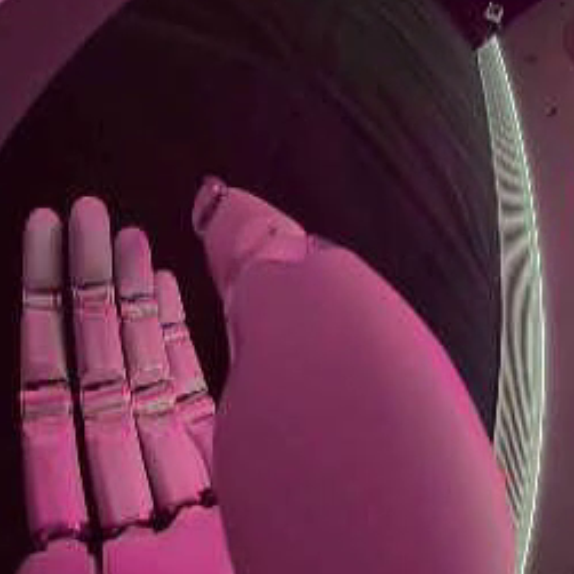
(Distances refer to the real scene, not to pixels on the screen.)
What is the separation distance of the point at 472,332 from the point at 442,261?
11.01 inches

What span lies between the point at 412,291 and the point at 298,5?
96.3 centimetres

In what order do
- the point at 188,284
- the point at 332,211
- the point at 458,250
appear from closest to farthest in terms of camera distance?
the point at 188,284, the point at 332,211, the point at 458,250

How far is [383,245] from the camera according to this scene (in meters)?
0.957

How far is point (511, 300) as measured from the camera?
4.343 feet

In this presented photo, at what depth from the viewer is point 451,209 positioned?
4.097ft

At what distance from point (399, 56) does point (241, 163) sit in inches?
44.07

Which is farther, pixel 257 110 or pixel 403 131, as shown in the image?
pixel 403 131

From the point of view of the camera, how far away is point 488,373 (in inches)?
46.09

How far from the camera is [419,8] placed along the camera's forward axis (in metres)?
1.743

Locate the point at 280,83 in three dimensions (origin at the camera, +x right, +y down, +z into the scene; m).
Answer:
(-0.014, -0.503, 0.881)

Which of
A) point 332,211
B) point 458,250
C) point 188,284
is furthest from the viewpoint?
point 458,250

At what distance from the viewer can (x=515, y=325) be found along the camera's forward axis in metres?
1.275

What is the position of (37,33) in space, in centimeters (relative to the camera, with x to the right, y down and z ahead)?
(-20.6, -18.2, 17.8)

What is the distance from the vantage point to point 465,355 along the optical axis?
1096 mm

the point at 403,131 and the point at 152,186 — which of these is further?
the point at 403,131

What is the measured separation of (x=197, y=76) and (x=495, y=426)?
1517 mm

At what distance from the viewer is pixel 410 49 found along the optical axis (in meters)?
1.437

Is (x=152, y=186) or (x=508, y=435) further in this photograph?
(x=508, y=435)

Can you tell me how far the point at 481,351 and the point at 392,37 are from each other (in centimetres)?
127.1

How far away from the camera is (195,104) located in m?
0.720

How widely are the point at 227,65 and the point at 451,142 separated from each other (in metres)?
1.172

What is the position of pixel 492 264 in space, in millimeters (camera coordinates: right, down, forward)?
(1047, -112, 1384)
